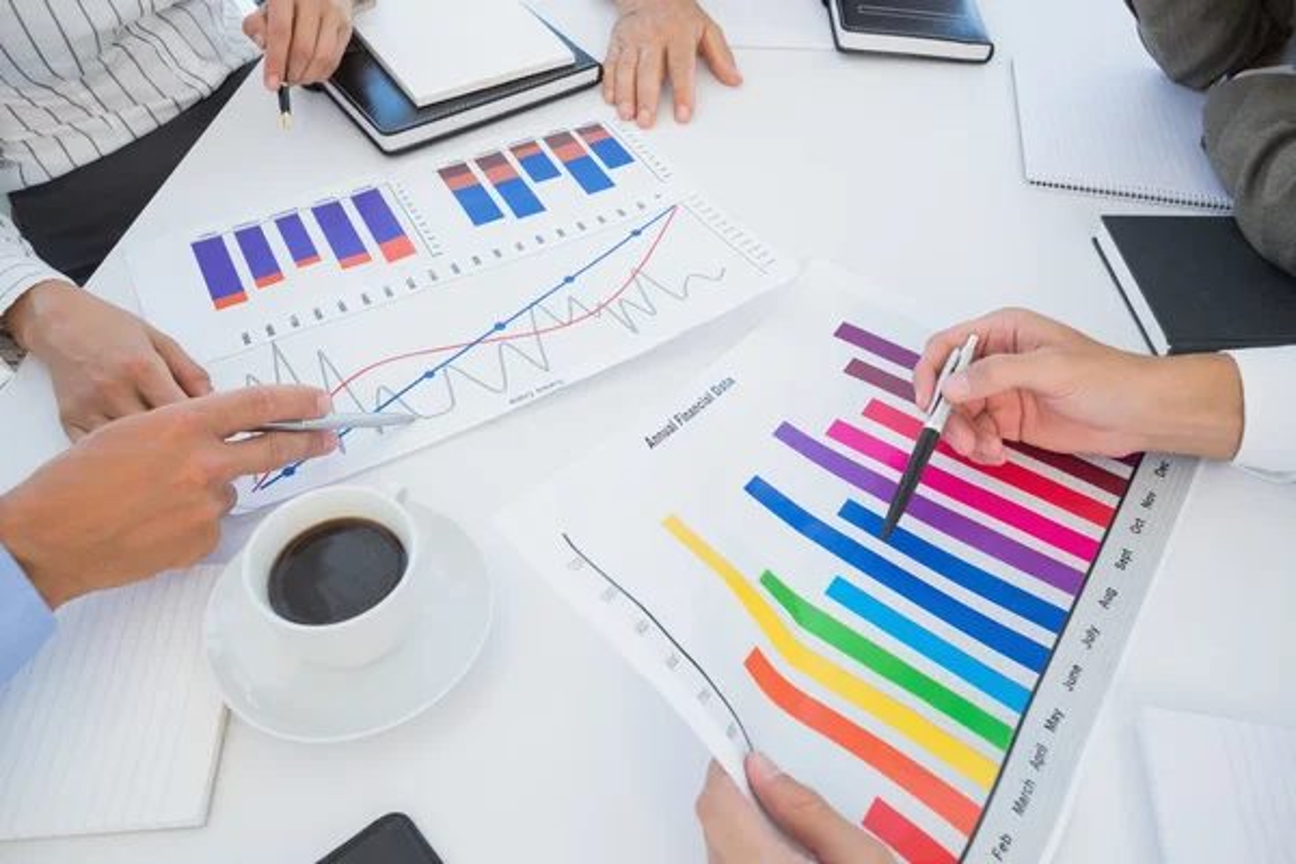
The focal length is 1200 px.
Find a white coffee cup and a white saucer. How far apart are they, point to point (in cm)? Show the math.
White coffee cup: pixel (353, 629), depth ≈ 48.0 cm
White saucer: pixel (361, 687), depth ≈ 50.6 cm
Gap in the image plane ≈ 2.9 cm
Depth gap = 50.6 − 48.0 = 2.6 cm
Straight-line distance = √(gap in the image plane² + depth gap²) = √(2.9² + 2.6²) = 3.9 cm
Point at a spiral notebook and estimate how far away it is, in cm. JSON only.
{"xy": [1115, 132], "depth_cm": 79.1}
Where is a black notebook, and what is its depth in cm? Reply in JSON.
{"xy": [443, 115], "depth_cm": 75.0}
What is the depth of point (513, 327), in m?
0.654
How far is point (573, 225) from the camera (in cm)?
71.2
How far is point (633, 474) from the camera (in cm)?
56.8
